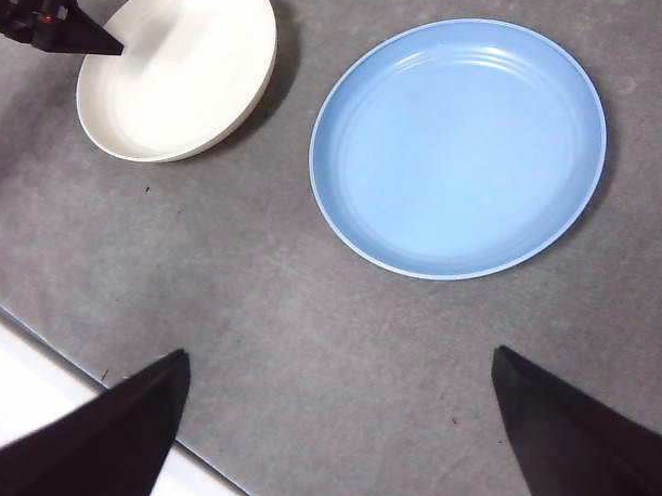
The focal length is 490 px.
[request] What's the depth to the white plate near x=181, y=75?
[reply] 0.452m.
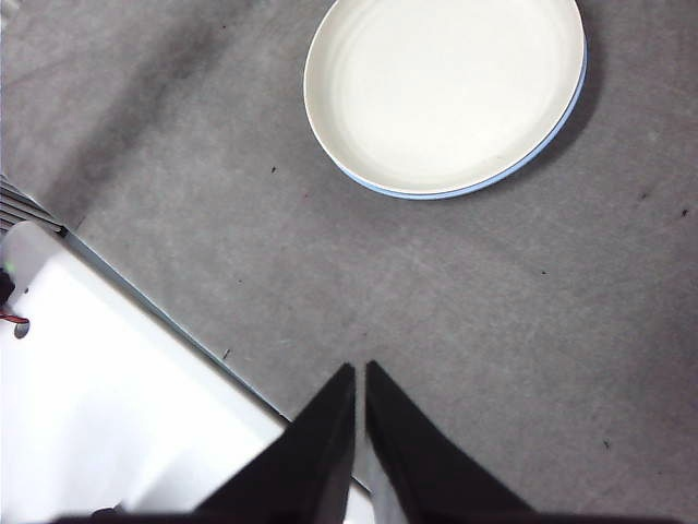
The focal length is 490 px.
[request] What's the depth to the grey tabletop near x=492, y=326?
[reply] 0.322m.
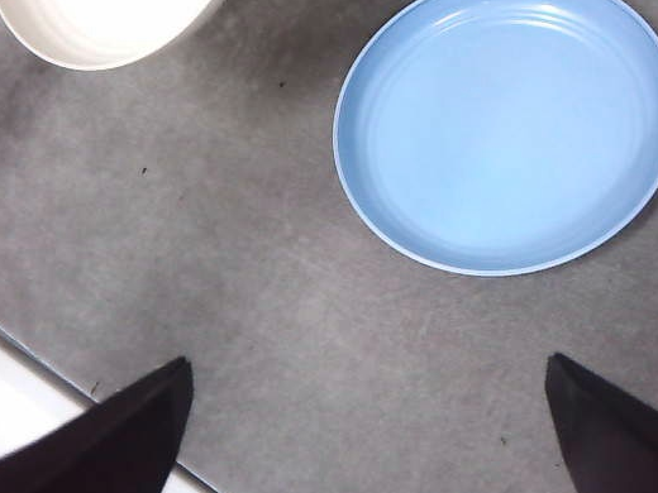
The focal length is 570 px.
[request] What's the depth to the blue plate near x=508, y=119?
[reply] 0.349m.
